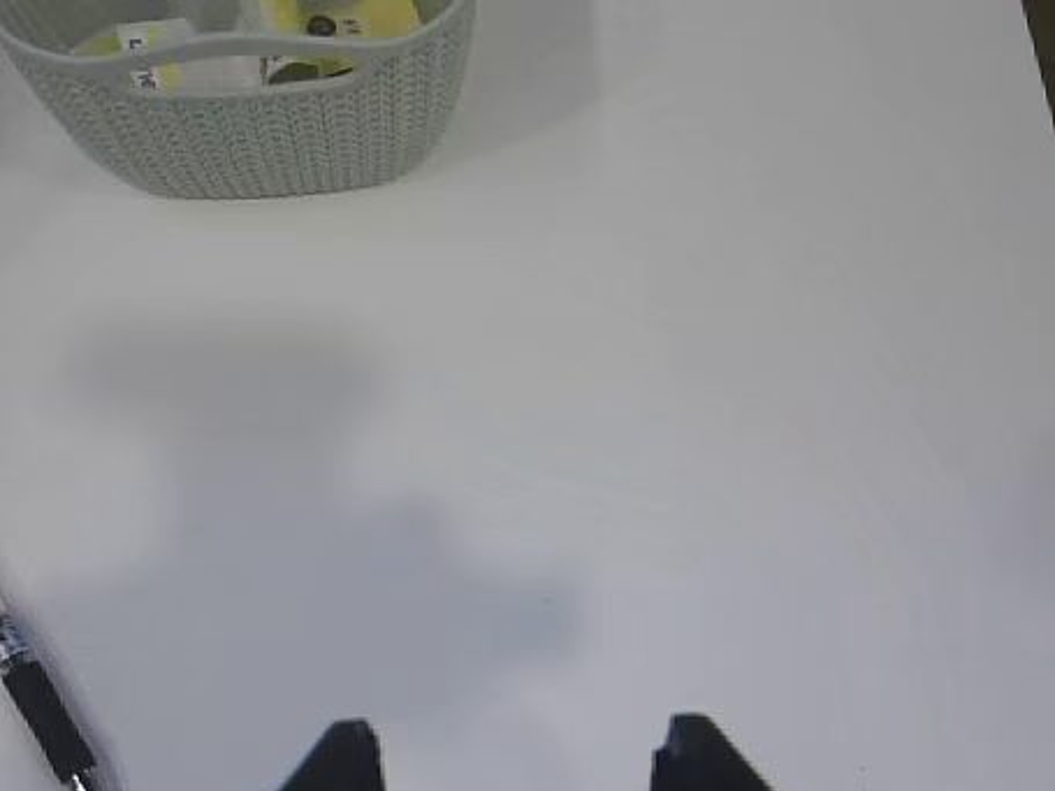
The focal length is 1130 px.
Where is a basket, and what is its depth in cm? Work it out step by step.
Pixel: (230, 105)
Endpoints: (40, 99), (457, 99)
Apparent span = 457 - 40 = 417 px
True span ≈ 13.1 cm
Distance from the camera = focal length · true span / apparent span = 1130 · 13.1 / 417 = 35.5 cm
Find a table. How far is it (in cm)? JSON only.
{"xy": [752, 418], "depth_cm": 40.1}
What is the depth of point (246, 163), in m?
0.38
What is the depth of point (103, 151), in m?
0.38
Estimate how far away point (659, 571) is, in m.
0.38
